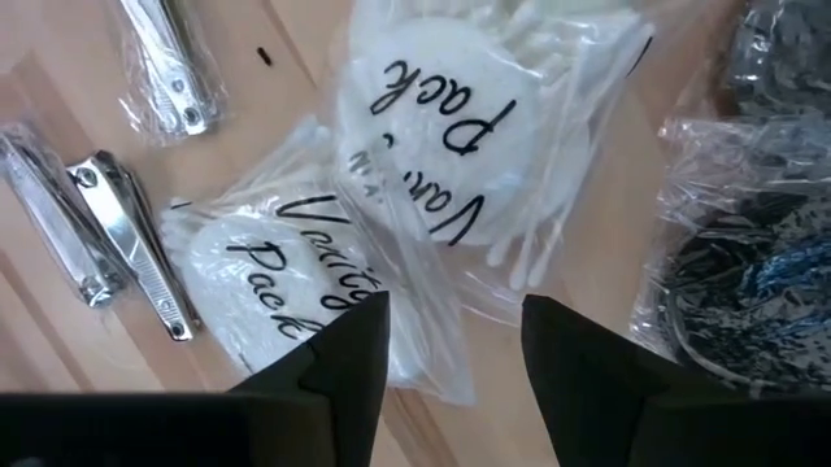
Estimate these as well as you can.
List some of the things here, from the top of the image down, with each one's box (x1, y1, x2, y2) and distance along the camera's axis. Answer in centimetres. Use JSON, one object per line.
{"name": "silver nail clipper", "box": [121, 0, 210, 135], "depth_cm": 14.9}
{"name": "plastic bag with black item", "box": [726, 0, 831, 117], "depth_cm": 11.2}
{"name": "plastic bag with black item", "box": [631, 118, 831, 396], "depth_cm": 12.1}
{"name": "silver nail clipper", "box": [0, 128, 129, 307], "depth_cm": 16.8}
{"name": "silver nail clipper", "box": [69, 152, 193, 341], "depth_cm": 16.0}

